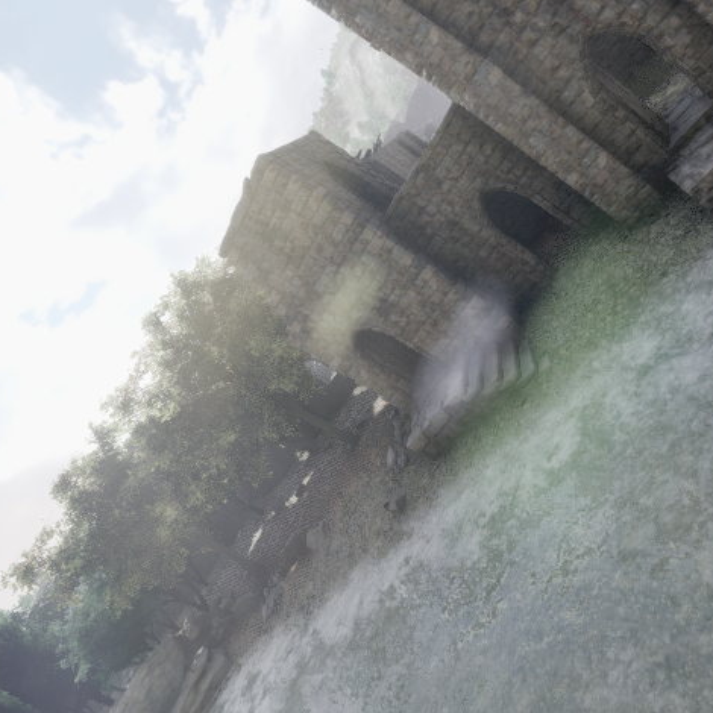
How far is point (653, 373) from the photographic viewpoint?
1151 centimetres

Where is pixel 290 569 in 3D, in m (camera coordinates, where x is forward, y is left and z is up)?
(25.70, 3.22, -10.70)

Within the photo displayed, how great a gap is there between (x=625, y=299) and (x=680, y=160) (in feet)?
13.8

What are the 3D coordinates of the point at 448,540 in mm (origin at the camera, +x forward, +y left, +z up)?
(15602, -2971, -5798)

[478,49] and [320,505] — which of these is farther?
[320,505]

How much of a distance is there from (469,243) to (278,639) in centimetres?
1957

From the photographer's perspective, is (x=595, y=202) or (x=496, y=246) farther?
(x=496, y=246)

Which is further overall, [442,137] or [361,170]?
[361,170]

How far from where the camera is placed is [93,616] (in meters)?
32.1

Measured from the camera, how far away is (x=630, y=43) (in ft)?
62.2

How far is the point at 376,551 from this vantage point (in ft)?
62.8

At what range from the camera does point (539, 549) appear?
12125 millimetres

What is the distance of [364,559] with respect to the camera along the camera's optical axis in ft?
64.5

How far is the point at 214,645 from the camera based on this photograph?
30.1m

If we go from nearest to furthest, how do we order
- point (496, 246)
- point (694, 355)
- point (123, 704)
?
point (694, 355), point (496, 246), point (123, 704)

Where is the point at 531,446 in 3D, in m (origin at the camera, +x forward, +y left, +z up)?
(14.13, -5.21, -2.63)

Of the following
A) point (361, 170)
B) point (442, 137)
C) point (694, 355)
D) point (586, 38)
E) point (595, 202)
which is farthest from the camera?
point (361, 170)

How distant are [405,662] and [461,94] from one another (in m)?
16.6

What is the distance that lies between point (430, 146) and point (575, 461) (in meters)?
10.7

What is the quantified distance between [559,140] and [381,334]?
462 inches

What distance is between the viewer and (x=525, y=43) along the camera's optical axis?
12.6 metres

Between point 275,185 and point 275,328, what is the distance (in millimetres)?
7147

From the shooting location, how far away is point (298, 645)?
21.4 metres
